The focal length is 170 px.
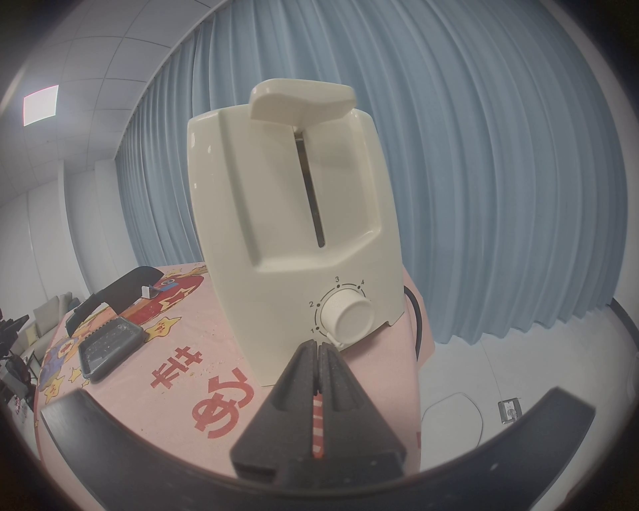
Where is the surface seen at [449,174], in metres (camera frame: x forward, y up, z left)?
(0.535, 0.308, -0.496)

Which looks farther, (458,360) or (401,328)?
(458,360)

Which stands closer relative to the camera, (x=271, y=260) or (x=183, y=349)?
(x=271, y=260)

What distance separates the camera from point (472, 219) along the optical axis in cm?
55.2

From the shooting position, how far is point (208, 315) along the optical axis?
0.620 ft

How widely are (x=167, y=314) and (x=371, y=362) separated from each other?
0.948 feet

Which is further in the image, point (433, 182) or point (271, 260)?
point (433, 182)

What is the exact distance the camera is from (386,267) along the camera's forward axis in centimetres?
11.5

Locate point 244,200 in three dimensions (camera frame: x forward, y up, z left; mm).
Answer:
(74, 25, 35)

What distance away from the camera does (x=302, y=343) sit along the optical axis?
0.284ft

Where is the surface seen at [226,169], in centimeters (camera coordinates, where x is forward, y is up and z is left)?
(6.8, 3.8, 4.2)

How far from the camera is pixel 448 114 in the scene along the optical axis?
1.449 ft

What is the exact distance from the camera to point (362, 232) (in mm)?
105

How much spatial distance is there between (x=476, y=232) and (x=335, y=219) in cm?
79.6

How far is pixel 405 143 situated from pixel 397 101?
17.4 centimetres

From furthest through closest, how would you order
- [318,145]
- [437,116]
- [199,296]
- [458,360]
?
[458,360], [437,116], [199,296], [318,145]

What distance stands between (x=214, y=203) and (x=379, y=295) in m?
0.11

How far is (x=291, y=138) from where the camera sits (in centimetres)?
7.8

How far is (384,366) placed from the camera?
9.7 cm

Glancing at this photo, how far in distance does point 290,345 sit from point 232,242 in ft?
0.21

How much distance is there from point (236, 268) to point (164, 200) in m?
1.92

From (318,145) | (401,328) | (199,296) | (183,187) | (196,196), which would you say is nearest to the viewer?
(196,196)

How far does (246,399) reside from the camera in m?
0.09
